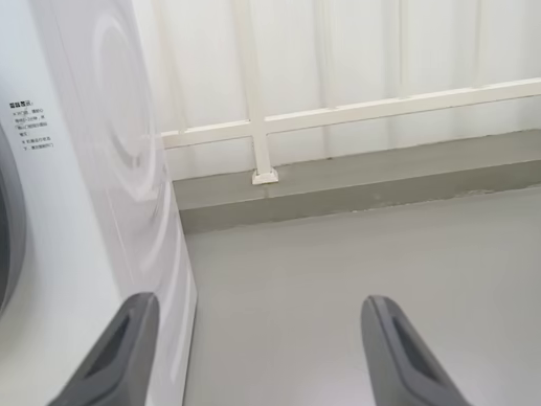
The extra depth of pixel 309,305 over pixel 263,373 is 0.159 m.
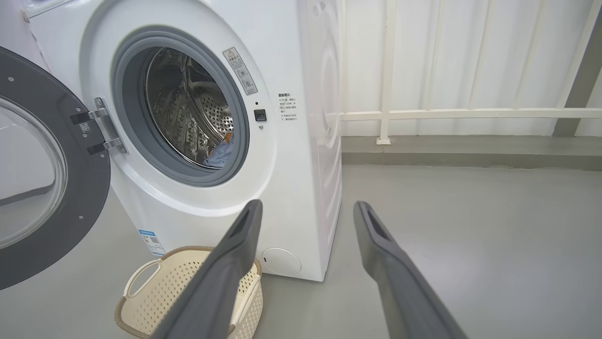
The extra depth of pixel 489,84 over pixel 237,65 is 0.582 m.
